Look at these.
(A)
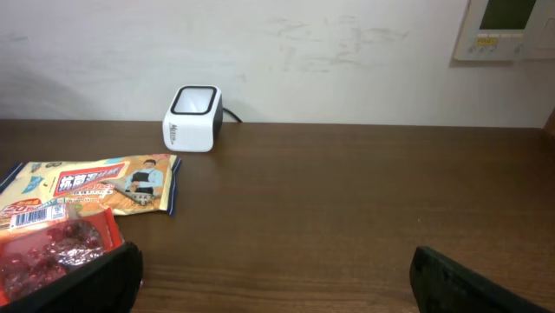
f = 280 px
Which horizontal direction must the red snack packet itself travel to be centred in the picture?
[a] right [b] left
a
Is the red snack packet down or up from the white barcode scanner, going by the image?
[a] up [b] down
b
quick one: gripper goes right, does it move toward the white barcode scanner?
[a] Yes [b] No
b
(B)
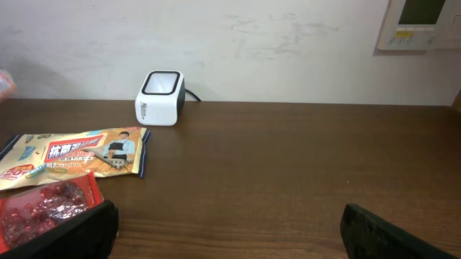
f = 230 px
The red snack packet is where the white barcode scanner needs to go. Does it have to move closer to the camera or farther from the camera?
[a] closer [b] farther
a
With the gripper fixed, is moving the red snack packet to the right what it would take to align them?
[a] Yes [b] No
a
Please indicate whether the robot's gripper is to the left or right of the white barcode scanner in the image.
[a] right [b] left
a
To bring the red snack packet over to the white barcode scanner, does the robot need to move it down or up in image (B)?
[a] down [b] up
b
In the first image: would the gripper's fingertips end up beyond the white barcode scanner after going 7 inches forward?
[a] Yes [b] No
b
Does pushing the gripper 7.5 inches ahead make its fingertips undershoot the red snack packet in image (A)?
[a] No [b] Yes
a
